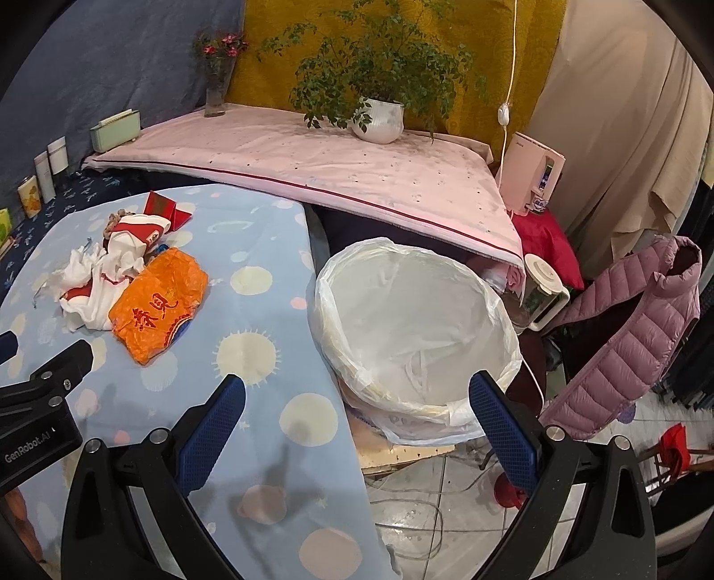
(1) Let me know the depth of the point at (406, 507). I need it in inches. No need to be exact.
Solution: Looks like 29 inches.
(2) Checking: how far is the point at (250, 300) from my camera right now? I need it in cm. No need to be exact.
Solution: The camera is 29 centimeters from the point at (250, 300).
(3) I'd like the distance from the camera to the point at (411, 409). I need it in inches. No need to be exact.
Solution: 9 inches, roughly.
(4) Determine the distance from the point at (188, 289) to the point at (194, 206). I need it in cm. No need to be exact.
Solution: It's about 24 centimeters.
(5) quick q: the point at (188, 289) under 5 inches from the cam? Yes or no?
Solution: no
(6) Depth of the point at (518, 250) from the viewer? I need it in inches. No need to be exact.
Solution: Depth: 17 inches.
